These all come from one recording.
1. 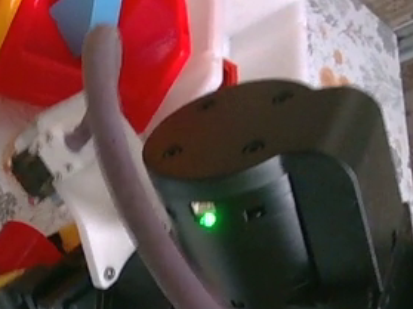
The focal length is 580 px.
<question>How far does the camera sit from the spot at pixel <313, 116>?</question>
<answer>Depth: 170 millimetres.</answer>
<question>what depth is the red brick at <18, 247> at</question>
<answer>Estimated at 321 millimetres.</answer>
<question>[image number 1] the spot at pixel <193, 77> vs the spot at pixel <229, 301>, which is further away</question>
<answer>The spot at pixel <193, 77> is further.</answer>
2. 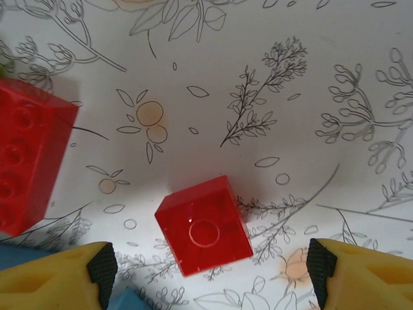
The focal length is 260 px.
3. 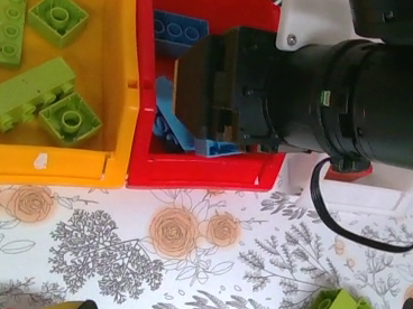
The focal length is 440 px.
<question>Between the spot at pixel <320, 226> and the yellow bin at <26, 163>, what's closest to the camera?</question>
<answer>Going with the yellow bin at <26, 163>.</answer>
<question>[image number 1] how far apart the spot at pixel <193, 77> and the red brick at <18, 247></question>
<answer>Best guess: 172 millimetres.</answer>
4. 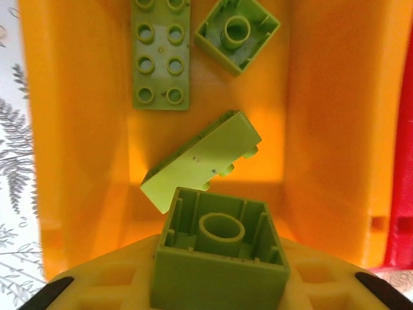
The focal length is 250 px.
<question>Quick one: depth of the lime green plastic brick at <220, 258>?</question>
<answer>60 millimetres.</answer>
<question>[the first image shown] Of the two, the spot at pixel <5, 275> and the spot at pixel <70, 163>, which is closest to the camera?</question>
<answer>That would be the spot at pixel <70, 163>.</answer>
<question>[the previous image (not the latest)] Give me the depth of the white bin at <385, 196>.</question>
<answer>The white bin at <385, 196> sits about 385 millimetres away.</answer>
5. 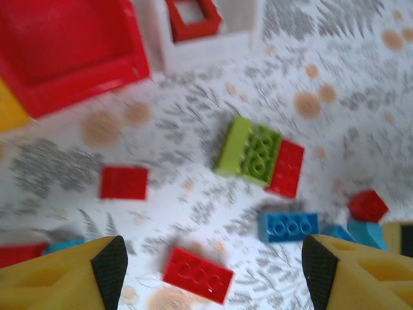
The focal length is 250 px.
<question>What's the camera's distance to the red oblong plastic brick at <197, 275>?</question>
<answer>Depth: 238 millimetres.</answer>
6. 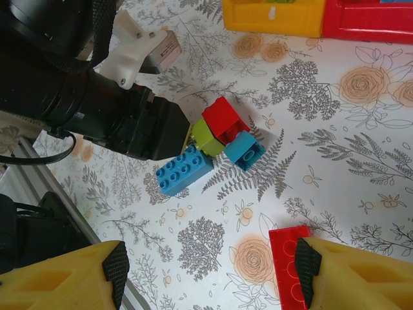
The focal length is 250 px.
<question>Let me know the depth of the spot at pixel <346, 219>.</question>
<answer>Somewhere near 209 millimetres.</answer>
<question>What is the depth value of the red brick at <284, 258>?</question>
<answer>Roughly 203 millimetres.</answer>
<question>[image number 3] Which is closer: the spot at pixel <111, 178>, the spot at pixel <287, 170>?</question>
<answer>I'd say the spot at pixel <111, 178>.</answer>
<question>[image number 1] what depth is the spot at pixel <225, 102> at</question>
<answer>It's 194 millimetres away.</answer>
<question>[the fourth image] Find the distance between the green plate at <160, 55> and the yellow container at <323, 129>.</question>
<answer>Looks like 92 millimetres.</answer>
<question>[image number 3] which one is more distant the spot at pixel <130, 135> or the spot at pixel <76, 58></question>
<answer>The farther one is the spot at pixel <76, 58>.</answer>
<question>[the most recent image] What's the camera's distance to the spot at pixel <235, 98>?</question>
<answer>Somewhere near 304 millimetres.</answer>
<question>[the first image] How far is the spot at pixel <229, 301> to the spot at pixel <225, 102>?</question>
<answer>~65 millimetres</answer>
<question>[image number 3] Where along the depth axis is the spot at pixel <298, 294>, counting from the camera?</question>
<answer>I'd say 370 millimetres.</answer>
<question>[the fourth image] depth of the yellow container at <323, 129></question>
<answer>114 millimetres or so.</answer>
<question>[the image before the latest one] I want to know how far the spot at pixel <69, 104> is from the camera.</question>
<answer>Maybe 242 millimetres.</answer>
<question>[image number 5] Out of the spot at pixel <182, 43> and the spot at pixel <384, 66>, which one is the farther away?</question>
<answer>Farther: the spot at pixel <384, 66></answer>
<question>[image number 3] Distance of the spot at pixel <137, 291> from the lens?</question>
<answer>That's 323 millimetres.</answer>
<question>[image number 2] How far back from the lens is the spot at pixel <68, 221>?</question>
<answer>Depth: 132 millimetres.</answer>
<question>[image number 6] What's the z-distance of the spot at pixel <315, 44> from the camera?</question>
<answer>Somewhere near 274 millimetres.</answer>
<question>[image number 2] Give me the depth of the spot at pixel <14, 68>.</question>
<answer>The spot at pixel <14, 68> sits about 117 millimetres away.</answer>
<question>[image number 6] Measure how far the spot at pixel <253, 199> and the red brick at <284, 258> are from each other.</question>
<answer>Around 66 millimetres.</answer>
